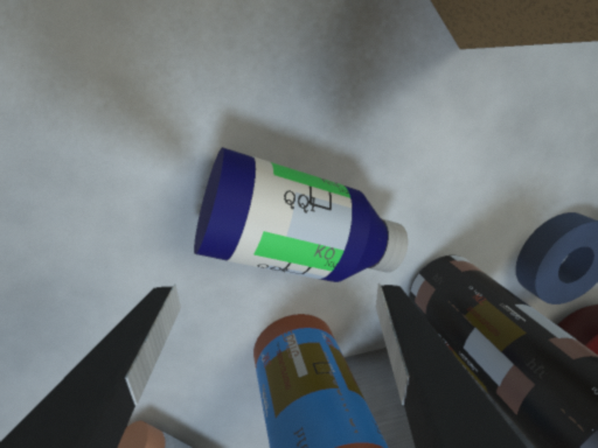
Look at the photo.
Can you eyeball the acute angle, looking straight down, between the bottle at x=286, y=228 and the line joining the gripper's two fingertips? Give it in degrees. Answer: 22°
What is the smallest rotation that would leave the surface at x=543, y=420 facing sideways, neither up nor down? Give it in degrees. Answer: 0°
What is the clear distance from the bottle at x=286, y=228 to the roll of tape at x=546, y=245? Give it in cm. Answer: 13 cm
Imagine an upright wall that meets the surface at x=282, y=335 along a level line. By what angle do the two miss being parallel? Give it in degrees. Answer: 1°
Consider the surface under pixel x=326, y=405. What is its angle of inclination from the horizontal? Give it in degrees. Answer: 90°
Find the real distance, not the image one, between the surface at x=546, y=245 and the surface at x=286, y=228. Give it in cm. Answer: 21 cm
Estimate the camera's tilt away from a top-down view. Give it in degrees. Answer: 28°
